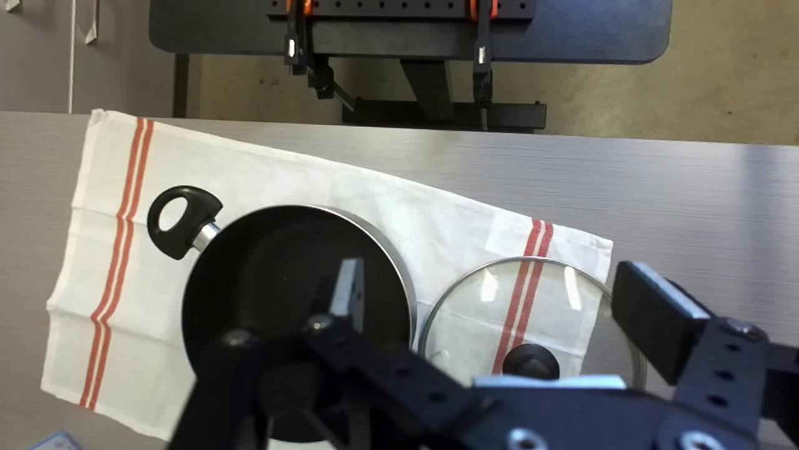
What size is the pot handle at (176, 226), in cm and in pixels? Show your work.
Real size ≈ 7.9 cm
Edge pixels: (159, 248), (205, 191)
Apparent size = sqrt((205 - 159)^2 + (248 - 191)^2) = 73 px
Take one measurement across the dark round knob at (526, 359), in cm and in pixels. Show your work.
Real size ≈ 5.7 cm
Edge pixels: (505, 357), (558, 364)
Apparent size = sqrt((558 - 505)^2 + (364 - 357)^2) = 53 px
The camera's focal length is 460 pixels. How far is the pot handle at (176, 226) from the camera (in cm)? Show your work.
Depth = focal length * real size / apparent size = 460 * 7.9 / 73 = 49.8 cm
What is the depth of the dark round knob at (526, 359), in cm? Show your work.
Depth = focal length * real size / apparent size = 460 * 5.7 / 53 = 49.5 cm
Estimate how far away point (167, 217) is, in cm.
59.3
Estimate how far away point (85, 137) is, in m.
0.615
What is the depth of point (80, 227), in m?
0.622
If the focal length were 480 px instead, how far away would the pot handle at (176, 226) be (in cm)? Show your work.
Depth = focal length * real size / apparent size = 480 * 7.9 / 73 = 51.9 cm
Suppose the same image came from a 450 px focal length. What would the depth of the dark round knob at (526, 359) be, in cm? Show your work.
Depth = focal length * real size / apparent size = 450 * 5.7 / 53 = 48.4 cm
